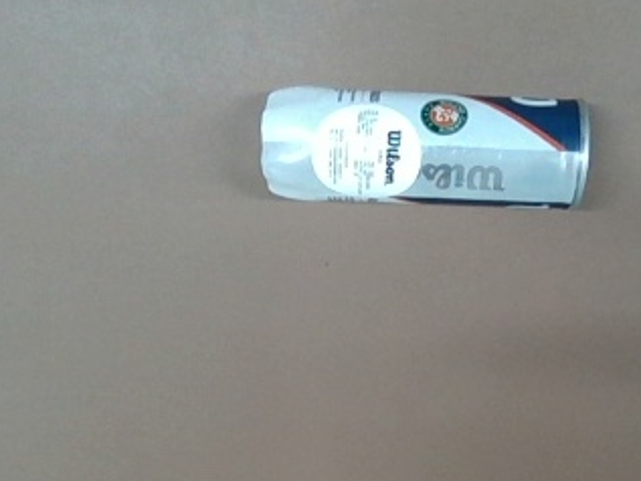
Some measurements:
Along its longest axis, the can measures 0.212 m.
From the image, the width of the can is estimated at 0.070 m.
Relative to the camera, the can sits at a depth of 0.504 m.
